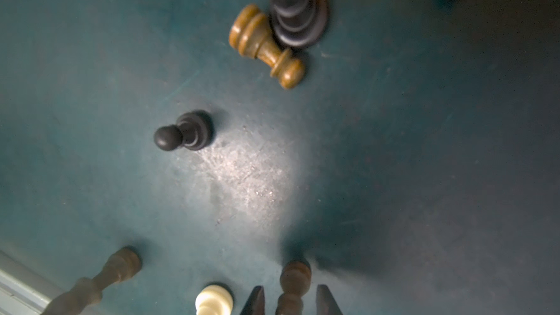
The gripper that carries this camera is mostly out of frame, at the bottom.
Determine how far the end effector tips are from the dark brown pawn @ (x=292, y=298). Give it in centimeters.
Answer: The dark brown pawn @ (x=292, y=298) is 0.5 centimeters away.
